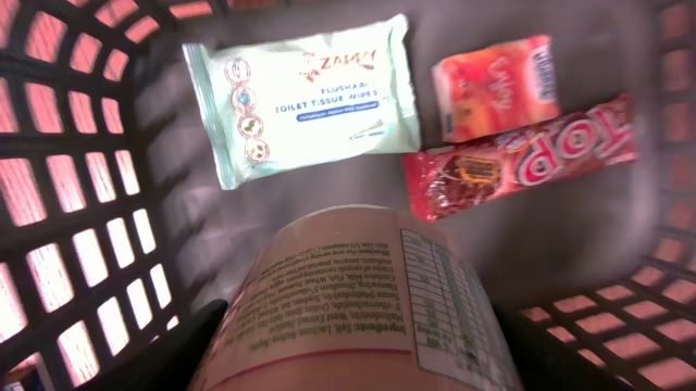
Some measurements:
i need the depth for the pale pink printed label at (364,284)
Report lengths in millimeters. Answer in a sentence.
Relative to the camera, the pale pink printed label at (364,284) sits at a depth of 64 mm.
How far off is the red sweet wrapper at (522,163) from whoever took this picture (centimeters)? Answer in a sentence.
The red sweet wrapper at (522,163) appears at a camera distance of 24.0 cm.
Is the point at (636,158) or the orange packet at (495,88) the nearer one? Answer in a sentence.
Depth-wise, of the point at (636,158) and the orange packet at (495,88), the nearer is the orange packet at (495,88).
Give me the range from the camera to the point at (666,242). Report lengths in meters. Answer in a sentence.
Relative to the camera, the point at (666,242) sits at a depth of 0.259 m.
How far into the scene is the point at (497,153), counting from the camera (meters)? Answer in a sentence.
The camera sees the point at (497,153) at a depth of 0.237 m.
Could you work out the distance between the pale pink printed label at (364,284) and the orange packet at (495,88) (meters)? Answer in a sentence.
Measured in 3D, the distance from the pale pink printed label at (364,284) to the orange packet at (495,88) is 0.193 m.
